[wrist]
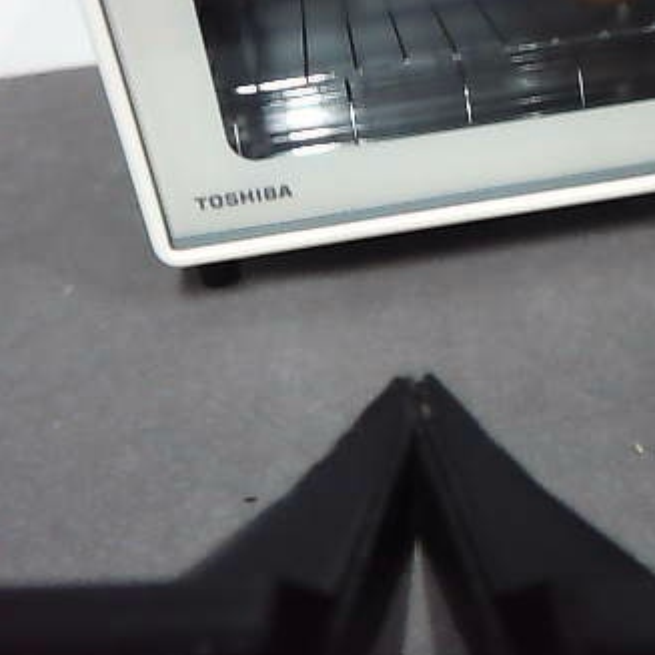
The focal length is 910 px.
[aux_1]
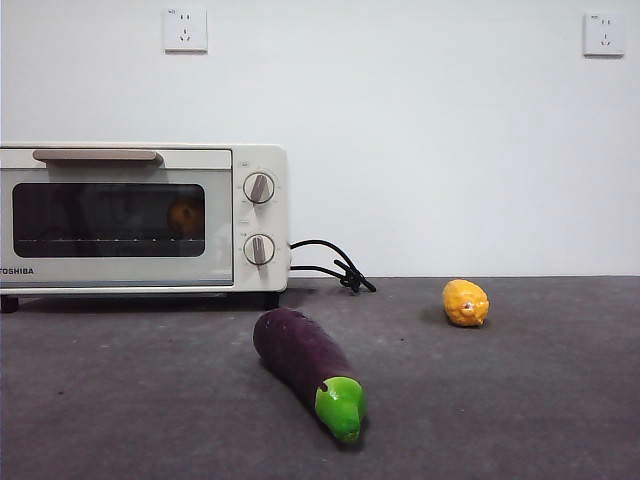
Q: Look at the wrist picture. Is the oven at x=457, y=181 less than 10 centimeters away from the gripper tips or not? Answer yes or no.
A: no
